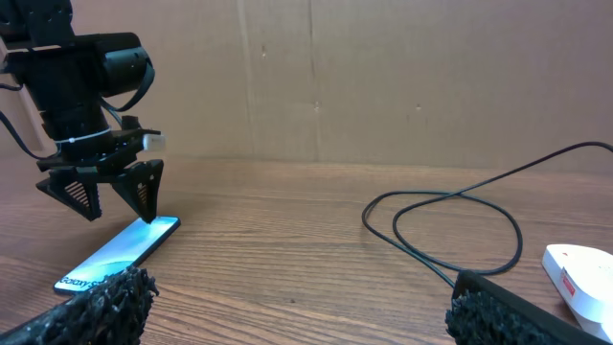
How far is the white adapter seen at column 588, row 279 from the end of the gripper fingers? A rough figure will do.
293 mm.
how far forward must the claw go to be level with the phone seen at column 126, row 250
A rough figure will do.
259 mm.
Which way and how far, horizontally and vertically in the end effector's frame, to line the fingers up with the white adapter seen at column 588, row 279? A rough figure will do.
237 mm right, 118 mm down.
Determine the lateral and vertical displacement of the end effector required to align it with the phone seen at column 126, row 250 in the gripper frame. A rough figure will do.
239 mm left, 198 mm down.
